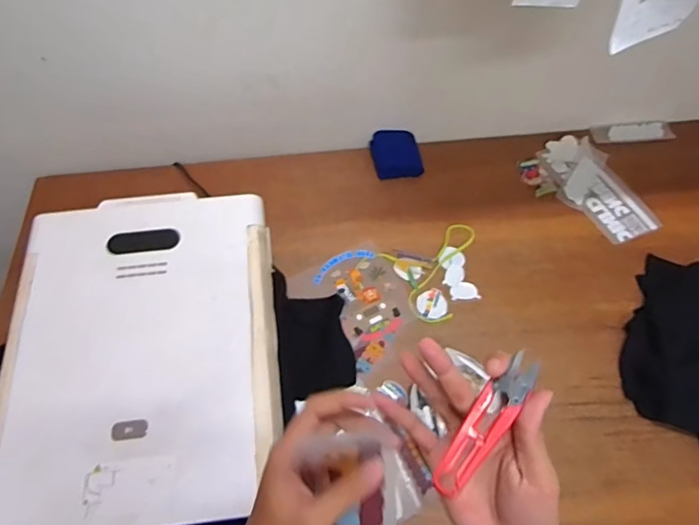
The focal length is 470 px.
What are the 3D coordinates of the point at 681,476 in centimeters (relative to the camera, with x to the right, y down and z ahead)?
(54.3, 34.9, 85.8)

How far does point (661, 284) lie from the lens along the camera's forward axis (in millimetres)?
1009

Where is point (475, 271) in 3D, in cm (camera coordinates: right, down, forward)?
(25.5, 1.6, 100.2)

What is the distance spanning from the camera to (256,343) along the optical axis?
0.72 m

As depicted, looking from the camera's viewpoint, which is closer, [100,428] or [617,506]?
[100,428]

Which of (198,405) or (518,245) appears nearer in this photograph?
(198,405)

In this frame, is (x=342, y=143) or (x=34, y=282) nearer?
(x=34, y=282)

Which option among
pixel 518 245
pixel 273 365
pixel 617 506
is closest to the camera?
pixel 273 365

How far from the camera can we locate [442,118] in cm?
116.9

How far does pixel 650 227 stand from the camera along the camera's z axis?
43.19 inches

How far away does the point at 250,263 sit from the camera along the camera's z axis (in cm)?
77.0

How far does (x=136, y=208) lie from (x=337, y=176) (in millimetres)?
477

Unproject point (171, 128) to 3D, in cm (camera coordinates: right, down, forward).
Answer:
(-41.6, -31.1, 104.2)

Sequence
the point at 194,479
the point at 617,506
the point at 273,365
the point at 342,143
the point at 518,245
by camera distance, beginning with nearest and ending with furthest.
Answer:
1. the point at 194,479
2. the point at 273,365
3. the point at 617,506
4. the point at 518,245
5. the point at 342,143

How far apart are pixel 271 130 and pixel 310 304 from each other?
0.47 metres

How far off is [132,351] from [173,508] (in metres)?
0.22

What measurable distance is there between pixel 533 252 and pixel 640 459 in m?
0.40

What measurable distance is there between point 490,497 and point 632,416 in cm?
65.6

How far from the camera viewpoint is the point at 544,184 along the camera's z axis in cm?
112.9

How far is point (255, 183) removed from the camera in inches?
42.99

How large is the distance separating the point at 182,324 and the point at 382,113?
0.69 meters

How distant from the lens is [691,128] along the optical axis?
128.1 centimetres

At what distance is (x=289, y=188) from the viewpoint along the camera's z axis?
3.584 feet
